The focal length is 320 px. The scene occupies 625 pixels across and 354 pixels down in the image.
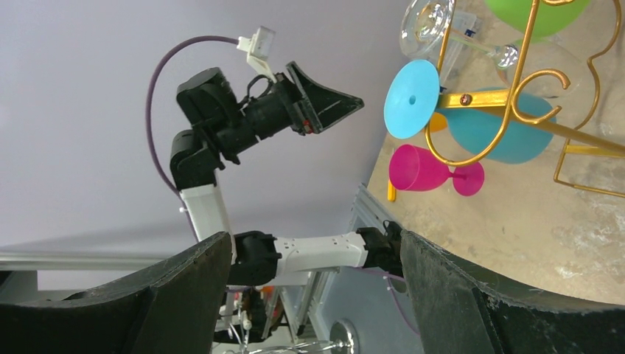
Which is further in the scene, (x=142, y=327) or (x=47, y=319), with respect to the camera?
(x=142, y=327)

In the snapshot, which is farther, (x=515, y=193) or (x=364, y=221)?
(x=364, y=221)

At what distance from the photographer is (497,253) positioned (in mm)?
564

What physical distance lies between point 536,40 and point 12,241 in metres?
1.08

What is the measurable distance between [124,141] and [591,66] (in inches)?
34.44

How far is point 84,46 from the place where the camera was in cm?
63.6

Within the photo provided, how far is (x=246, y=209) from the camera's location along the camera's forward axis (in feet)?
2.99

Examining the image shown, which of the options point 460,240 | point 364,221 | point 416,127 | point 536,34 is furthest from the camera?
point 364,221

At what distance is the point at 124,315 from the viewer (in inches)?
2.54

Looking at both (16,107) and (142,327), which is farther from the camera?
(16,107)

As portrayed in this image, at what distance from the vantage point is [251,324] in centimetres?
181.2

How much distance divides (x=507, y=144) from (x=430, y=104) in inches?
4.42

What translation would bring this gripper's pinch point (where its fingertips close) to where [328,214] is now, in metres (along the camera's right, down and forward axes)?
(0.033, 0.077, 0.860)

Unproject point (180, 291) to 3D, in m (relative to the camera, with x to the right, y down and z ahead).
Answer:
(-0.039, 0.031, 0.090)

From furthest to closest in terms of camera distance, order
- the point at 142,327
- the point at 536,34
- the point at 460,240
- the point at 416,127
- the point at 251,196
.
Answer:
the point at 251,196
the point at 460,240
the point at 536,34
the point at 416,127
the point at 142,327

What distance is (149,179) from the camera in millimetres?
788

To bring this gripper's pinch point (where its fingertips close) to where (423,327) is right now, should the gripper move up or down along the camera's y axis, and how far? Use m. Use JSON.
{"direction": "down", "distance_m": 0.026}

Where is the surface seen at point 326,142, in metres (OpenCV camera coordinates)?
(0.021, -0.108, 0.896)

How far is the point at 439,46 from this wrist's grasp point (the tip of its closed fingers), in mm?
225

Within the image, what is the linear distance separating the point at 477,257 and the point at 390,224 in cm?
25.9

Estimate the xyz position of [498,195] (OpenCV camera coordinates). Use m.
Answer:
(0.326, 0.026, 0.576)

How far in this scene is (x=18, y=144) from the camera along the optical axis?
2.200 ft

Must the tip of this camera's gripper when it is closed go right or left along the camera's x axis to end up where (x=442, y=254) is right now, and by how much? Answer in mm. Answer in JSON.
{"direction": "right", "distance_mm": 44}

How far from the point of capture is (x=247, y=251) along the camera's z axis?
60.4cm

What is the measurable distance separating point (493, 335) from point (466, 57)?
2.396 ft

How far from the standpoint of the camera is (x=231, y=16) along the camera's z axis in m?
0.69

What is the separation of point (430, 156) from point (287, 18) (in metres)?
0.46
